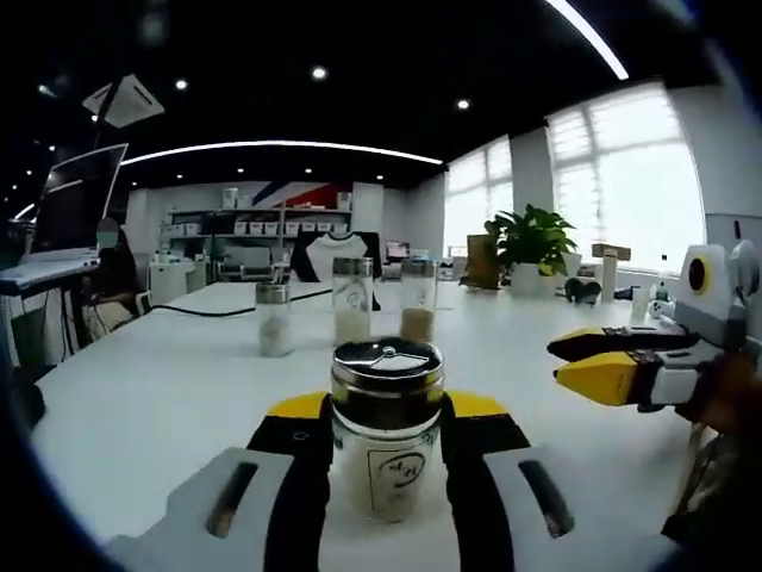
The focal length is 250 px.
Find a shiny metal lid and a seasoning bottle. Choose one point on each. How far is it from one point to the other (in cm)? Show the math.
Shiny metal lid: pixel (345, 267), depth ≈ 31.6 cm
Seasoning bottle: pixel (419, 273), depth ≈ 35.3 cm
Difference across the image ≈ 9.9 cm
Depth difference = 35.3 - 31.6 = 3.7 cm
Distance = sqrt(difference across the image^2 + depth difference^2) = sqrt(9.9^2 + 3.7^2) = 10.6 cm
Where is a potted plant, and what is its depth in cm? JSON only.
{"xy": [532, 243], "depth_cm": 83.2}
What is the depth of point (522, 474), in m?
0.041
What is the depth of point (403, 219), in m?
5.528
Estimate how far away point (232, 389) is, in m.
0.190
